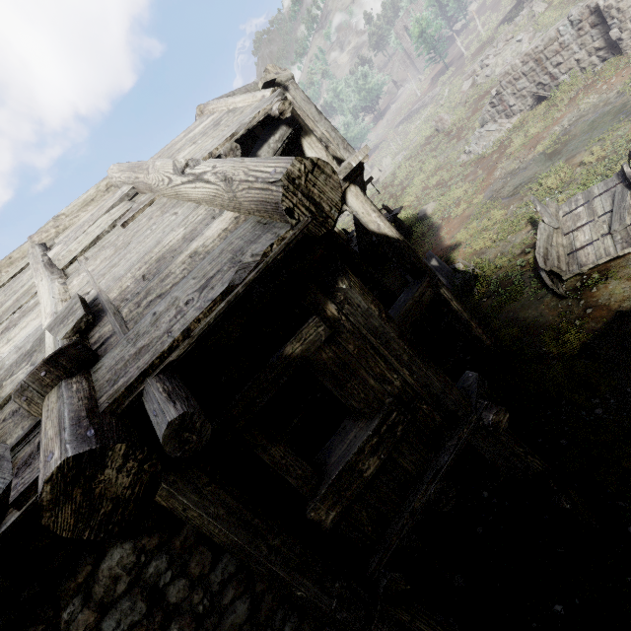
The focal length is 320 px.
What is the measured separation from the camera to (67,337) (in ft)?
8.77

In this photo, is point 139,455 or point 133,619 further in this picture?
point 133,619

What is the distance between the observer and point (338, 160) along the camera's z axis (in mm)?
8461

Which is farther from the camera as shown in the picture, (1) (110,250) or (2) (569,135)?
(2) (569,135)

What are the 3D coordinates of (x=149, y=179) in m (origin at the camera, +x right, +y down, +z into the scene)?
(-2.37, -1.93, 4.49)

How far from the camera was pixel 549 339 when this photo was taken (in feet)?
22.2

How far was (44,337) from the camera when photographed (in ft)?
9.41

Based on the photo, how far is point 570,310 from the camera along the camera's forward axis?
6.79 metres

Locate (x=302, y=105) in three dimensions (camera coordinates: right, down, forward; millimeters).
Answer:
(-339, -5338, 8039)

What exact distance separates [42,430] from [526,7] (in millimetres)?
43619

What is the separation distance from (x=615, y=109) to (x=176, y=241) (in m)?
15.3

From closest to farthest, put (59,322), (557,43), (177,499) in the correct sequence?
(177,499) < (59,322) < (557,43)

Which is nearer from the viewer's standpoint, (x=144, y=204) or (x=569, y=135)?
(x=144, y=204)

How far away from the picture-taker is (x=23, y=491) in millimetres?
1726

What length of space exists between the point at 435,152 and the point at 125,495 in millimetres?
28711

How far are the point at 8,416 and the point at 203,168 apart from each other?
104 inches

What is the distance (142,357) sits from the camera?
6.66 ft

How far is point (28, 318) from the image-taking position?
379cm

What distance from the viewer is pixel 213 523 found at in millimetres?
2449

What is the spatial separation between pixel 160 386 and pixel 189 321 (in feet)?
1.41

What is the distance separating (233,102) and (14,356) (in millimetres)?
5624

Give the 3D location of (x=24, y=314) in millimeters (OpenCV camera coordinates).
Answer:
(-3777, -19, 4090)

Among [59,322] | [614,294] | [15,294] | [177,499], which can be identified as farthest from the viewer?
[614,294]
